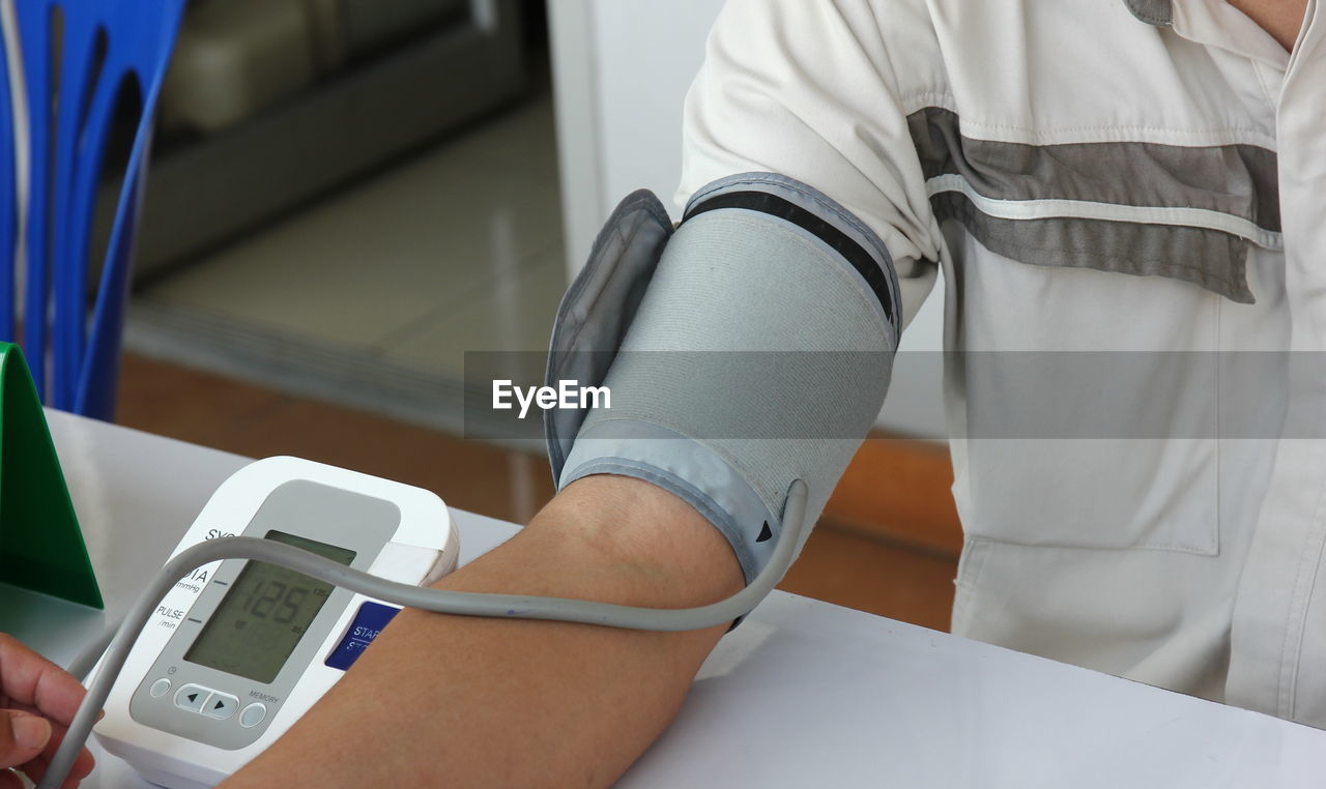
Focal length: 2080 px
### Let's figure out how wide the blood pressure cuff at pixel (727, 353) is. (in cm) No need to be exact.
15

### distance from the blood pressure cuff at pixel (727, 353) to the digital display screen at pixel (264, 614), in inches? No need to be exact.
8

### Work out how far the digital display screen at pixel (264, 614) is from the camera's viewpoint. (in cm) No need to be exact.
76

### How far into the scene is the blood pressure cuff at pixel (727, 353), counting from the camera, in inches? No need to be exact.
31

